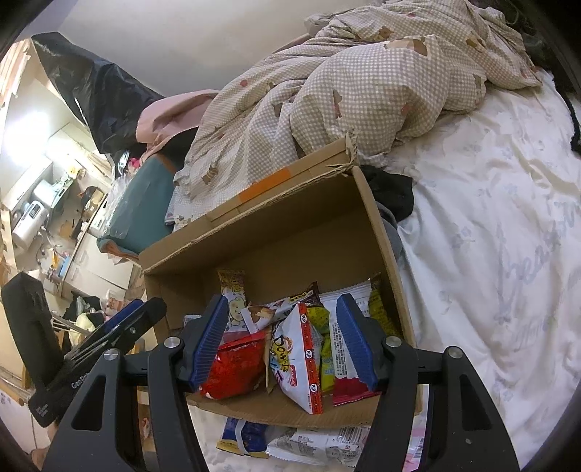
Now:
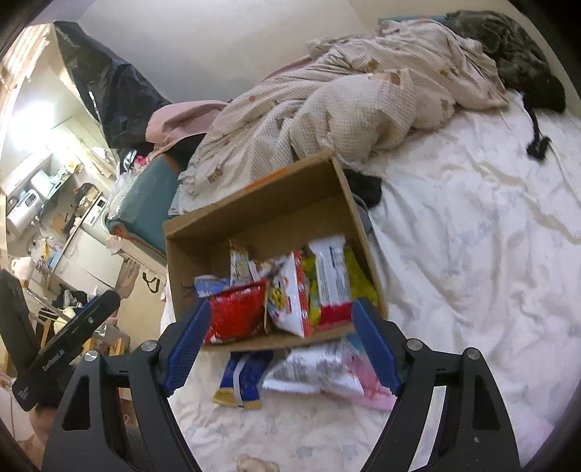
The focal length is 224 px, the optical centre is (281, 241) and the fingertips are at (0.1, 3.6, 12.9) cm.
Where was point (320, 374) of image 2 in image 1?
[330, 454]
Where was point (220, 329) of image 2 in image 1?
[214, 389]
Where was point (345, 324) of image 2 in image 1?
[363, 399]
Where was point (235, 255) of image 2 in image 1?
[226, 292]
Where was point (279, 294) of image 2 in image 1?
[283, 353]
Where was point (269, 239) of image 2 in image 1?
[270, 269]
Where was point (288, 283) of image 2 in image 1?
[292, 347]
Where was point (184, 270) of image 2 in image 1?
[169, 310]
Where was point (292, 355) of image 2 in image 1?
[297, 435]
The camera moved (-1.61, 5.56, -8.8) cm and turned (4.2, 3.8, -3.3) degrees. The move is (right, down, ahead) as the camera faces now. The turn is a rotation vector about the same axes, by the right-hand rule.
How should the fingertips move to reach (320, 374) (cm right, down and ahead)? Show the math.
In image 1: (330, 454)
Lens distortion: too large to triangulate
Estimated depth ≈ 19.4 cm
Right of the camera ≈ 3.9 cm
Down from the camera ≈ 13.3 cm
Offset = (right, down, depth) − fingertips = (3.9, 13.3, 19.4) − (0.1, 3.6, 12.9) = (3.8, 9.7, 6.5) cm
Is that point where the fingertips would close? no
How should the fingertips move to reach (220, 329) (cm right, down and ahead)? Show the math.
In image 1: (214, 389)
Lens distortion: too large to triangulate
Estimated depth ≈ 26.2 cm
Right of the camera ≈ -7.7 cm
Down from the camera ≈ 11.2 cm
Offset = (right, down, depth) − fingertips = (-7.7, 11.2, 26.2) − (0.1, 3.6, 12.9) = (-7.8, 7.6, 13.3) cm
Is that point where the fingertips would close? no
